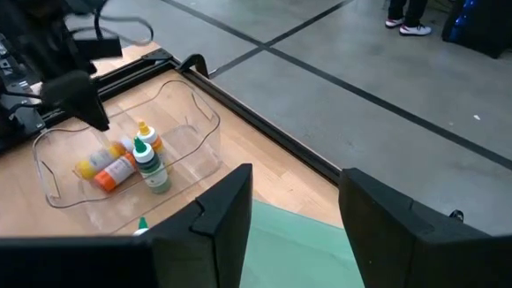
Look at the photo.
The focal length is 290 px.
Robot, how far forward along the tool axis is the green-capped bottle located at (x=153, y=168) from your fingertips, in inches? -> 11.6
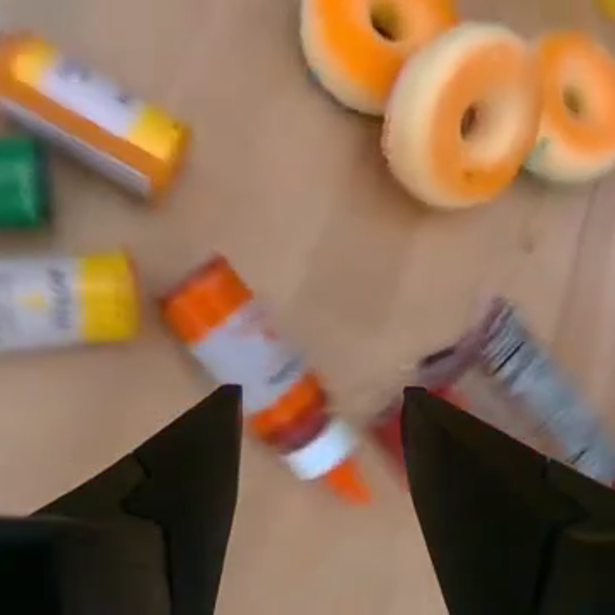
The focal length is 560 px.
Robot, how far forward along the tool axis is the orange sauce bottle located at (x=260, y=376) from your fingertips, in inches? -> 3.9
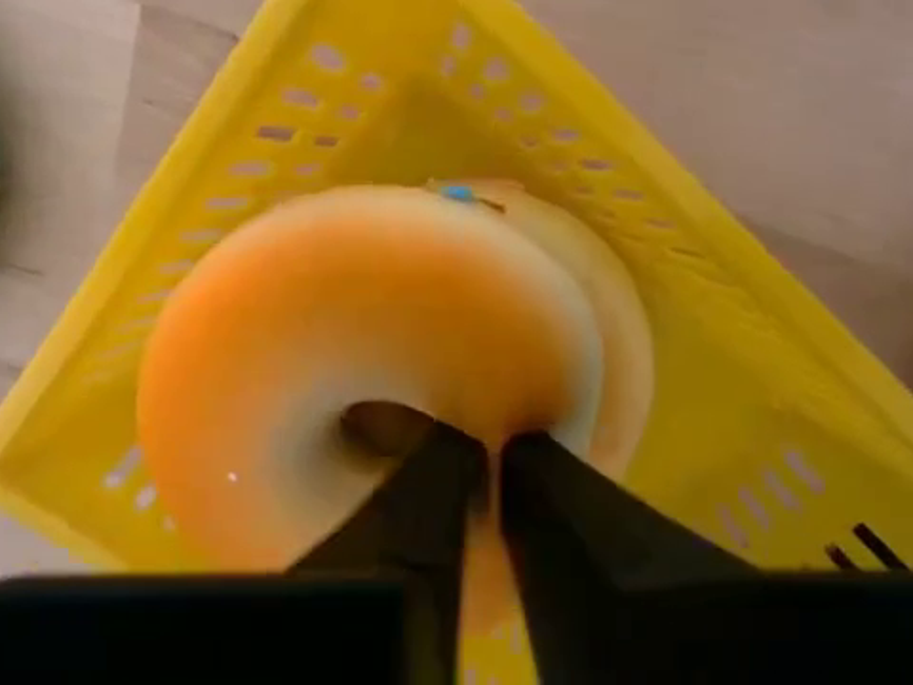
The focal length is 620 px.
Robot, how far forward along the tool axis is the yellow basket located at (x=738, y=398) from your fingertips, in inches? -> 1.7
